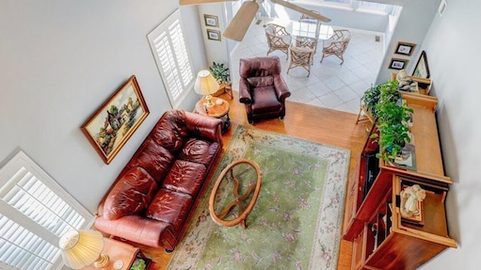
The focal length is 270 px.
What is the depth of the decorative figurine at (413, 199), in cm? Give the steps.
Edge pixels: (412, 184), (412, 214)
Real size ≈ 25.6 cm
Size in pixels = 214 − 184 = 30 px
Depth = focal length × real size / size in pixels = 270 × 25.6 / 30 = 230.4 cm
